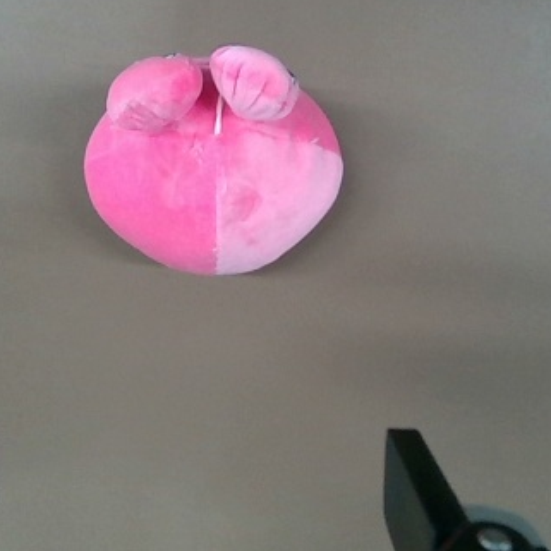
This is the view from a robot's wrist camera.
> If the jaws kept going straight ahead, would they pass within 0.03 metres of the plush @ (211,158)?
no
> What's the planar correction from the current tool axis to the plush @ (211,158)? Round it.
left 1 centimetre / up 6 centimetres
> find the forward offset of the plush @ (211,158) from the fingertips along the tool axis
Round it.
27 centimetres
